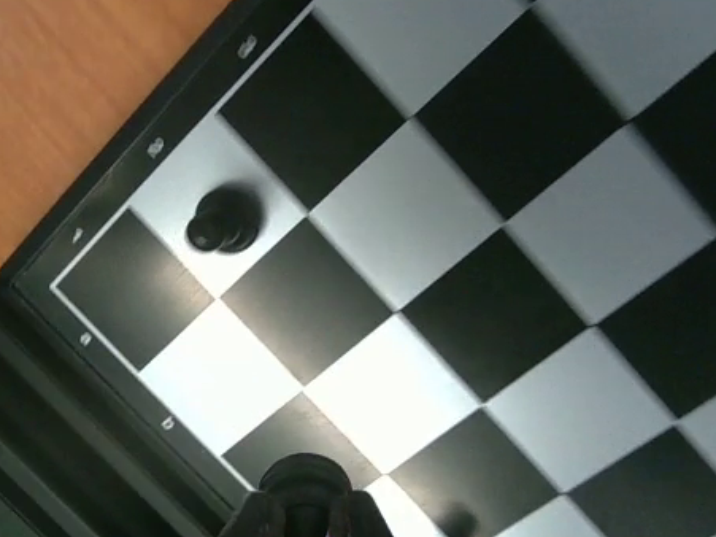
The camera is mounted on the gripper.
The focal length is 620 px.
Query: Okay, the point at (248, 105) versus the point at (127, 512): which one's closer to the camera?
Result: The point at (248, 105).
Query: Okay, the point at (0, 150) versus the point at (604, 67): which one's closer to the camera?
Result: The point at (604, 67).
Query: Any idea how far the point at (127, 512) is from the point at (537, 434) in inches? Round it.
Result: 6 inches.
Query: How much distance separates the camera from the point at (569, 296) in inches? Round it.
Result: 6 inches.
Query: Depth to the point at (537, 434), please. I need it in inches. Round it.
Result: 6 inches.
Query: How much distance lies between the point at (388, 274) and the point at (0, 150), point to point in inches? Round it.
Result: 4 inches.
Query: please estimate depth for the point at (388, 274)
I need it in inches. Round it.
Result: 6 inches.
